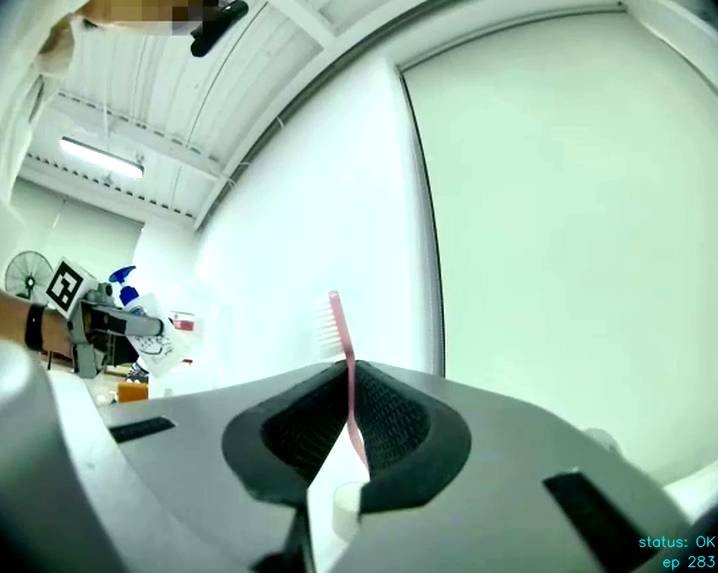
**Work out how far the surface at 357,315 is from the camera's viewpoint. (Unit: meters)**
The camera is 0.469 meters from the surface at 357,315.

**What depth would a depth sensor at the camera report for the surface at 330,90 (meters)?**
Approximately 0.881 meters.

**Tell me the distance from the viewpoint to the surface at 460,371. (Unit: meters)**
0.374 meters, roughly.

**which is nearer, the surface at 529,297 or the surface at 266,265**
It looks like the surface at 529,297 is nearer.

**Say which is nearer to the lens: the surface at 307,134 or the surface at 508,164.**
The surface at 508,164, by the look of it.

